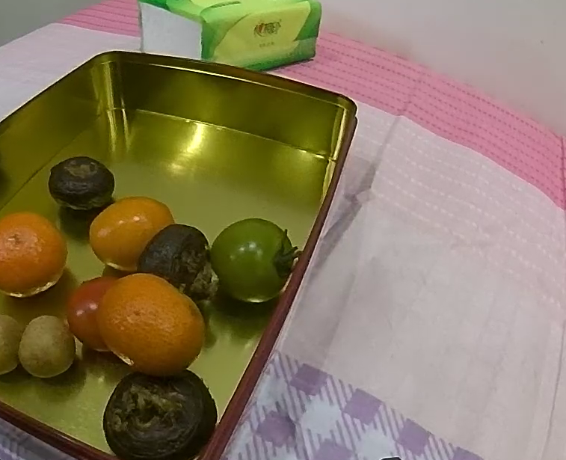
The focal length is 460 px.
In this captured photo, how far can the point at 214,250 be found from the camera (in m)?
0.196

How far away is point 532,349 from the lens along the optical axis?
0.723ft

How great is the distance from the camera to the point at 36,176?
0.833 feet

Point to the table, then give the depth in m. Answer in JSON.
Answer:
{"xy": [485, 271], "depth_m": 0.254}

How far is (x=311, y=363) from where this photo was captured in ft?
0.631

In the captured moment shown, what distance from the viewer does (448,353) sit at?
0.208 meters

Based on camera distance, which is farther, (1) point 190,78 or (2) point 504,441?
(1) point 190,78

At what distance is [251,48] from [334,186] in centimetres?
21.7

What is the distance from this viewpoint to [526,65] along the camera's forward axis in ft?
1.347

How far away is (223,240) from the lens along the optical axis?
0.649ft

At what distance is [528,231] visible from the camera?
0.958ft

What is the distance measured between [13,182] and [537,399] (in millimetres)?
310

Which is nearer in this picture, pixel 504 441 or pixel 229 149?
pixel 504 441

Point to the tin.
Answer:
(253, 357)

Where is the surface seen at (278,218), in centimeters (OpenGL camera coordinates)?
(-0.2, 0.7, -25.3)

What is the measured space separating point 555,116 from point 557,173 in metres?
0.096

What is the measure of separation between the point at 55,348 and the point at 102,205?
4.07 inches

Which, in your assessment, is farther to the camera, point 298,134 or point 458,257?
point 298,134

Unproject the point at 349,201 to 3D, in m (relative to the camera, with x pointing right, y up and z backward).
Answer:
(0.040, 0.018, -0.275)
